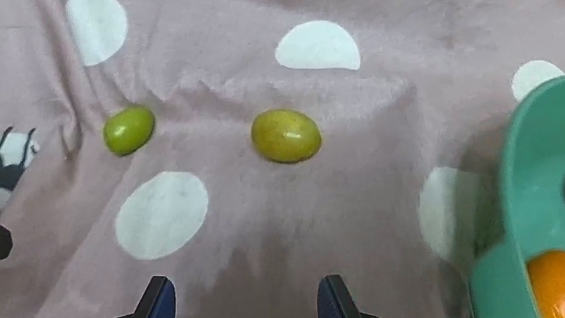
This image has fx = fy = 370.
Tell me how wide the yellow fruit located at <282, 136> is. That'd be about 4.5 centimetres.
